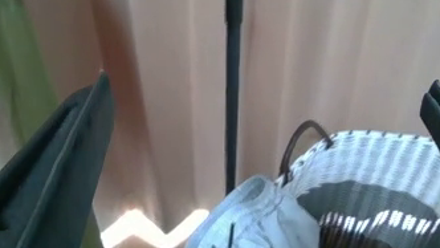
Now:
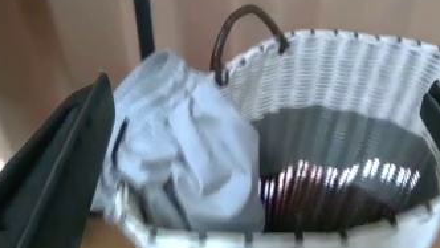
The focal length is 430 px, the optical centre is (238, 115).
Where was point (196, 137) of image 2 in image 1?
[283, 236]
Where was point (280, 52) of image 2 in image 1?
[326, 148]
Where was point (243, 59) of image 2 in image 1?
[301, 160]
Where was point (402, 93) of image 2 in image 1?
[418, 175]
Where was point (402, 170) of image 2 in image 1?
[417, 232]
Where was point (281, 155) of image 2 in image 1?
[320, 216]
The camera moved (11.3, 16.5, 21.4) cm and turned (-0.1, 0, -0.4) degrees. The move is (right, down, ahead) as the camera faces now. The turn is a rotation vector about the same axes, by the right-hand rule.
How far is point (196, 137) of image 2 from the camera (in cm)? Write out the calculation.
Same point in image 1: (283, 236)
Lens distortion: small
Without the rotation = (283, 236) rotated by (0.1, 0, 0.4) degrees = (282, 236)
Parallax in y = 236 - 137 = 99 px
Pixels from centre = 236 - 115 = 121 px
Depth = (focal length * move down - pixels from centre * move ahead) / parallax = (430 * 16.5 - 121 * 21.4) / 99 = (7095 - 2589.4) / 99 = 4505.6 / 99 = 45.5 cm
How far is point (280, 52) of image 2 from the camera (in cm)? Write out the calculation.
Same point in image 1: (326, 148)
Lens distortion: small
Without the rotation = (326, 148) rotated by (0.1, 0, 0.4) degrees = (326, 148)
Parallax in y = 148 - 52 = 96 px
Pixels from centre = 148 - 115 = 33 px
Depth = (focal length * move down - pixels from centre * move ahead) / parallax = (430 * 16.5 - 33 * 21.4) / 96 = (7095 - 706.2) / 96 = 6388.8 / 96 = 66.5 cm
